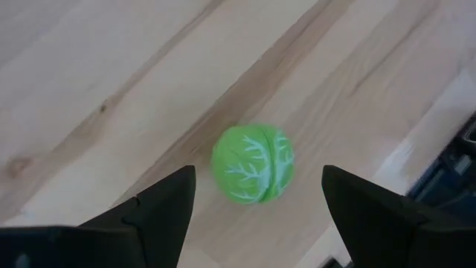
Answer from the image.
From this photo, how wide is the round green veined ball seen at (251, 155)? 49 mm or so.
